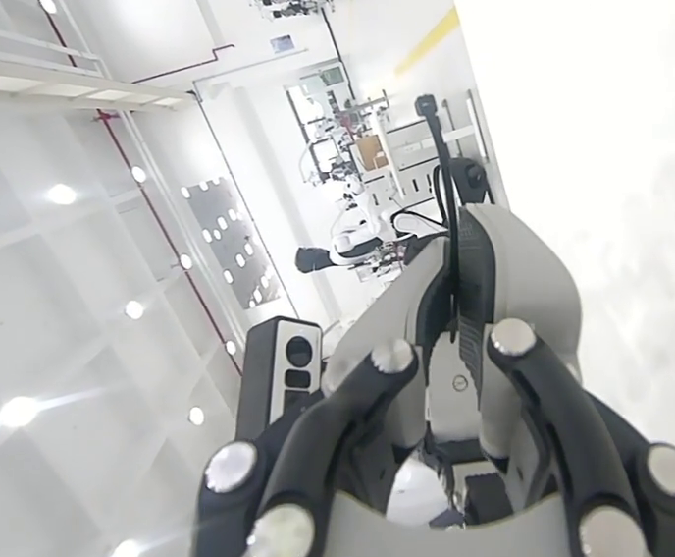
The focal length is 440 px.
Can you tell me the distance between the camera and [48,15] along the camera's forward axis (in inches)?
247.83

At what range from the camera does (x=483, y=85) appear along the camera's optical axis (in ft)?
1.551

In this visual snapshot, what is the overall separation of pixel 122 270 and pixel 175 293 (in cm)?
83.8

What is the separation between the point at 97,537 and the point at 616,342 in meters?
5.662

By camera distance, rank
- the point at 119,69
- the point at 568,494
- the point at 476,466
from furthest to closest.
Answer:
the point at 119,69 → the point at 476,466 → the point at 568,494

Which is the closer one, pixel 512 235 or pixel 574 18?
pixel 512 235

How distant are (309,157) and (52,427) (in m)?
4.083

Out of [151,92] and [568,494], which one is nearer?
[568,494]

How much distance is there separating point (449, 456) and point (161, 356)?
252.98 inches

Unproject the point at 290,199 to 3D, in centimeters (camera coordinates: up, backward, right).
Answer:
(123.1, -695.3, -61.4)

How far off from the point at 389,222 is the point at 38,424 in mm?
3789

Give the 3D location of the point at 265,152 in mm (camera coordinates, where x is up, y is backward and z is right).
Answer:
(1917, -6868, -986)

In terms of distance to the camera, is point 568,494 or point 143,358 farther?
point 143,358

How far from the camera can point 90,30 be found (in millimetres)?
6604

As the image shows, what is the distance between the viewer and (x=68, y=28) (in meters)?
6.466

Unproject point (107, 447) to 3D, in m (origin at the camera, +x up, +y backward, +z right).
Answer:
(-1.622, -5.365, -2.138)

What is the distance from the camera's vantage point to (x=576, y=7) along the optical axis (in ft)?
0.813

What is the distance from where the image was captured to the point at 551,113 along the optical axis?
33.2 cm

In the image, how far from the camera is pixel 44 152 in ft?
19.379

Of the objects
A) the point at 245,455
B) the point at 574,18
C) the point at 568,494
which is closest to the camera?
the point at 568,494

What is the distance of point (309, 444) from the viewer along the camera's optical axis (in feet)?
0.254

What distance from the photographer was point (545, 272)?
0.091 meters

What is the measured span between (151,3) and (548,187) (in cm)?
747.6
